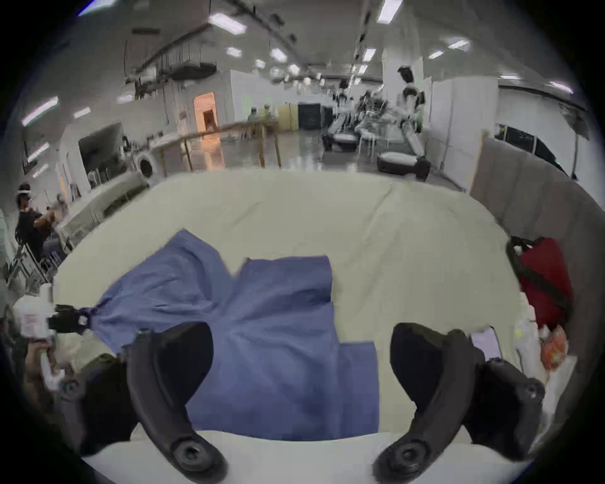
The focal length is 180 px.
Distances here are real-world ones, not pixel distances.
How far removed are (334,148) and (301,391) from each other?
3.73 meters

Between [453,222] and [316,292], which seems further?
[453,222]

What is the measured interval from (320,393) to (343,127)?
4.04 metres

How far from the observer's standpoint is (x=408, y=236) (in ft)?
1.35

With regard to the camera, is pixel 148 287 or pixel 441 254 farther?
pixel 441 254

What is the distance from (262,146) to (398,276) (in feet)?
5.90

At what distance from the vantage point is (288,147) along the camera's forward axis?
397.3 centimetres

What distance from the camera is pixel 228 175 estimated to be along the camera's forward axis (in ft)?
2.87

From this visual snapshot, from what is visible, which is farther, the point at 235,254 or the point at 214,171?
the point at 214,171

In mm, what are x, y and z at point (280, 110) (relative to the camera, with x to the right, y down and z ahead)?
(-931, -5585, 6194)

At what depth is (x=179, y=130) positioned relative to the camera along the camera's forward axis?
5.24m

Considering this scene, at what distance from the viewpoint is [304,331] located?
0.23 meters

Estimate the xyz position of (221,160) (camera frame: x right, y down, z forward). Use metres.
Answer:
(-1.929, -1.940, 3.665)

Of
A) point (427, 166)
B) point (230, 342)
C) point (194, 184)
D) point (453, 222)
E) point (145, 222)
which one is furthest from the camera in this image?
point (427, 166)

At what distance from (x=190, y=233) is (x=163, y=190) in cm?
74.0

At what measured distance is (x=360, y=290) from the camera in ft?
0.97

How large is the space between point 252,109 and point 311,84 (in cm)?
278.6

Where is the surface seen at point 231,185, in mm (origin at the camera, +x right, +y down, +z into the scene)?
(-325, -258, 745)

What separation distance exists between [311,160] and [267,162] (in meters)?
0.79

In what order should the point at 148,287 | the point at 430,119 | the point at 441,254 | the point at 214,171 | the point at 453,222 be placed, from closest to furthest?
the point at 148,287
the point at 441,254
the point at 453,222
the point at 214,171
the point at 430,119

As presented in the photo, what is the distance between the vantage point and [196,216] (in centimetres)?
53.5

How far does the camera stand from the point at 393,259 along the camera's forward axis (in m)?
0.35

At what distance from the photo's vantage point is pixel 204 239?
428 mm
